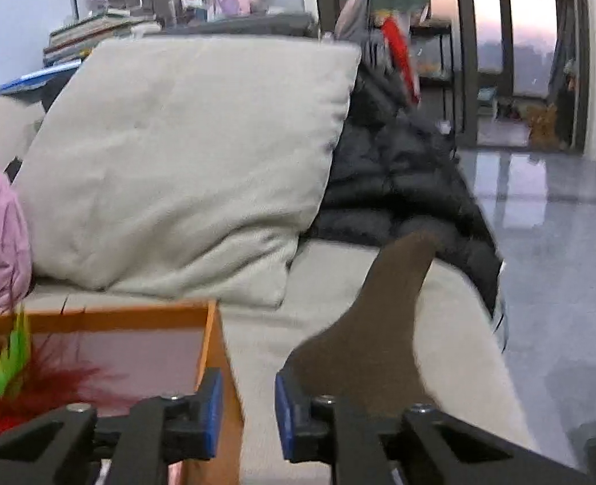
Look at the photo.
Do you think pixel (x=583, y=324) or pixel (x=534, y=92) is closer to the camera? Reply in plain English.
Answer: Pixel (x=583, y=324) is in front.
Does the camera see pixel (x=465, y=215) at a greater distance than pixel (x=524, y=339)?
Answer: no
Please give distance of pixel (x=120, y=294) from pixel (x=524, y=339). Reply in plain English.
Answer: Best guess: 35.8 inches.
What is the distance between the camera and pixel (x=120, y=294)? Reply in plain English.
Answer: About 16.9 inches from the camera.
